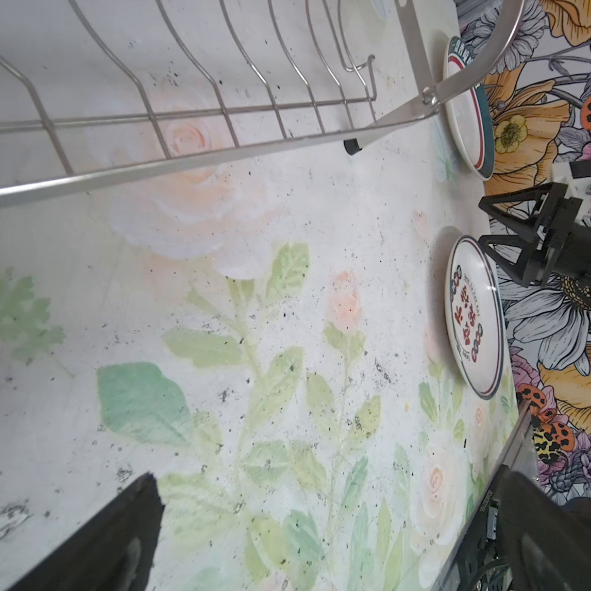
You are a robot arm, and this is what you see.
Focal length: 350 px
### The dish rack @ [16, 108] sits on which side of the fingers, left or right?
Left

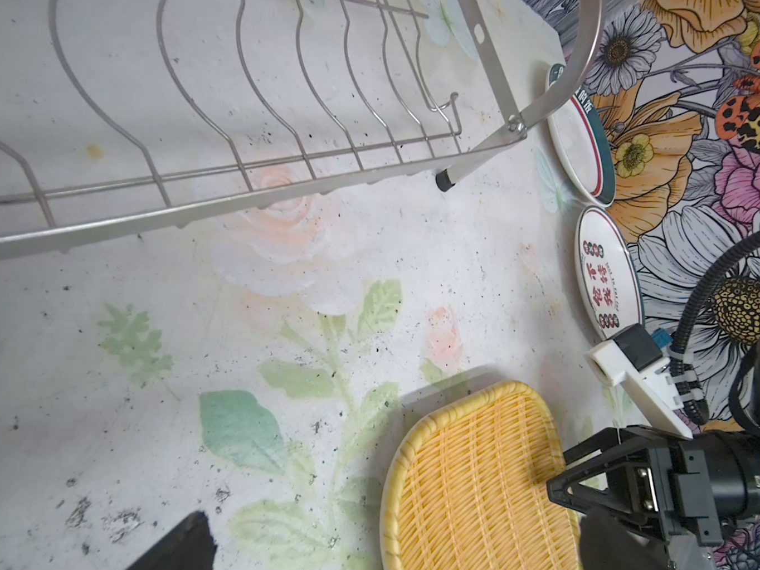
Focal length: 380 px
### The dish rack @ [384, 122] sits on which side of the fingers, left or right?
Left

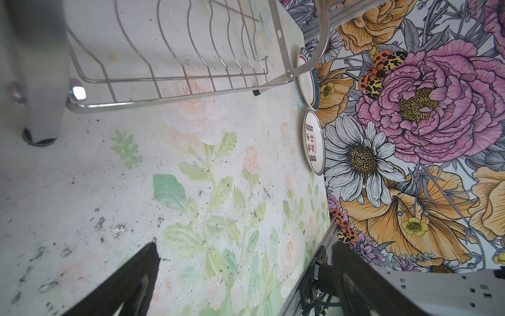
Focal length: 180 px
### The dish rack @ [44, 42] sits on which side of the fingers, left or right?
Left

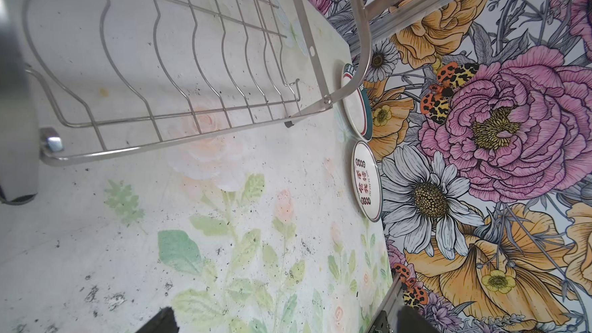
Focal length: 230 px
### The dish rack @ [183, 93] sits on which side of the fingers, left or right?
Left

